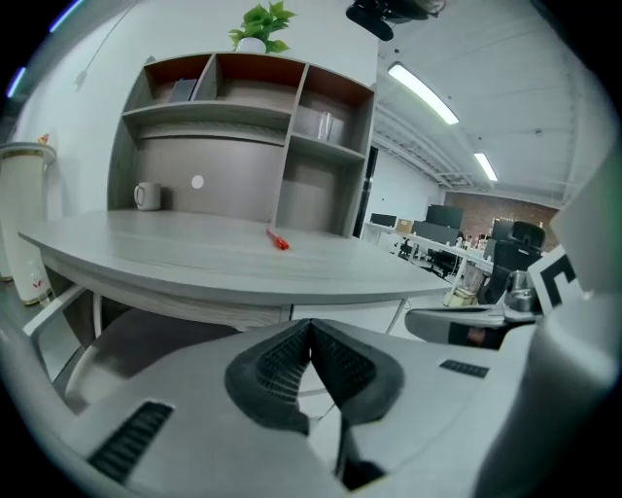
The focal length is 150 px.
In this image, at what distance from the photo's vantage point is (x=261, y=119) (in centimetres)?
34.5

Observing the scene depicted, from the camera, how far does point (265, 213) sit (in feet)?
1.650

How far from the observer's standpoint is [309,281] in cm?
14.3

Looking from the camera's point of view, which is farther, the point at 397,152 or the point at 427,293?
the point at 397,152

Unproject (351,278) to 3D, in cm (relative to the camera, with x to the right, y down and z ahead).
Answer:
(4.7, 3.4, 16.8)

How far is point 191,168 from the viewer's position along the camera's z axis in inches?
15.18

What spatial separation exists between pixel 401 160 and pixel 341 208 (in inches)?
160.39

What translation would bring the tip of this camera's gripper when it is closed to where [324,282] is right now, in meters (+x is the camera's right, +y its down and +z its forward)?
(0.005, -0.020, 0.036)

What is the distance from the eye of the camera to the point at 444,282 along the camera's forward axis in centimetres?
21.6

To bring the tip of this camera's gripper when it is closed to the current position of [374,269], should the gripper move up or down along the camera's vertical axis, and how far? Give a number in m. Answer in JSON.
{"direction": "up", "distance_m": 0.023}

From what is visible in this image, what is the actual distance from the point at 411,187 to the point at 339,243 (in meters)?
4.462

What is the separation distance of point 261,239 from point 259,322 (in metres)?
0.145

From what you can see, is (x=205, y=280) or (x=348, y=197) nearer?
(x=205, y=280)

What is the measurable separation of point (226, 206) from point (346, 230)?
0.432 metres

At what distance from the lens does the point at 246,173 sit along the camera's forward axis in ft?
1.459

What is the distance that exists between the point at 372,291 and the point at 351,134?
0.608 metres

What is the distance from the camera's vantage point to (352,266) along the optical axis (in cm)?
21.2

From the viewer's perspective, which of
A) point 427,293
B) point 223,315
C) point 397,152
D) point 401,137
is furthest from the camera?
point 397,152

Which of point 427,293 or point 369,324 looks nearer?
point 427,293

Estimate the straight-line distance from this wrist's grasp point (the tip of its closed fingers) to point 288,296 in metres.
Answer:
0.032

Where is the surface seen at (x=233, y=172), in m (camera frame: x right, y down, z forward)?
(-0.268, -0.267, 0.433)

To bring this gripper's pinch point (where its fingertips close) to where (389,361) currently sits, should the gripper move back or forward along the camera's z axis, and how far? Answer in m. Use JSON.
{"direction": "back", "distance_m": 0.060}

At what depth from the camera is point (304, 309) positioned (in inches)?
7.07

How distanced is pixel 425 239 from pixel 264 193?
2373 mm

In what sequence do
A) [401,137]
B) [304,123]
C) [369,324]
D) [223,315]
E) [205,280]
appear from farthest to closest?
1. [401,137]
2. [304,123]
3. [369,324]
4. [223,315]
5. [205,280]

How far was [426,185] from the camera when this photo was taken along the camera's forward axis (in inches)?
138.40

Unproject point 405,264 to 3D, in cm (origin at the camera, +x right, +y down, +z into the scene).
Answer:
(21.1, 3.1, 29.6)
